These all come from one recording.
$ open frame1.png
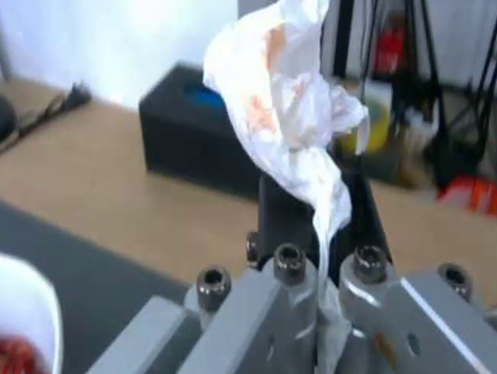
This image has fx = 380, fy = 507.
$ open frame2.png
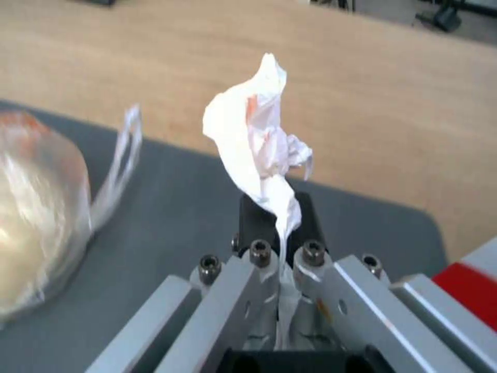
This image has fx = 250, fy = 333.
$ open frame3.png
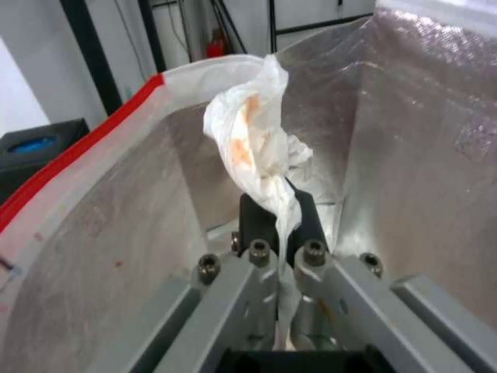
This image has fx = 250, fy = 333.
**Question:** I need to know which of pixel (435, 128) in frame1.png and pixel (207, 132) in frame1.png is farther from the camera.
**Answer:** pixel (435, 128) in frame1.png

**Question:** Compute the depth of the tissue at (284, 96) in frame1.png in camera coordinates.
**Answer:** ~11.6 centimetres

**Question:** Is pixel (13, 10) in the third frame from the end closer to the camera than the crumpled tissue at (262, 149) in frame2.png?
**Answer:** no

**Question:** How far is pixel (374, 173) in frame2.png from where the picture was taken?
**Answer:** ~24.4 centimetres

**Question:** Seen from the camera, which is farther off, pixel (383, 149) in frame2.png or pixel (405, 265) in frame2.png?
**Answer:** pixel (383, 149) in frame2.png

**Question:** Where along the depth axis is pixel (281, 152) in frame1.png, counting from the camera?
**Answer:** ~11.6 centimetres

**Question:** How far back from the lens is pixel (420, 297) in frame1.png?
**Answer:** ~7.7 centimetres

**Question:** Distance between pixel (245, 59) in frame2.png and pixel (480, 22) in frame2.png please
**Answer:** ~279.9 centimetres

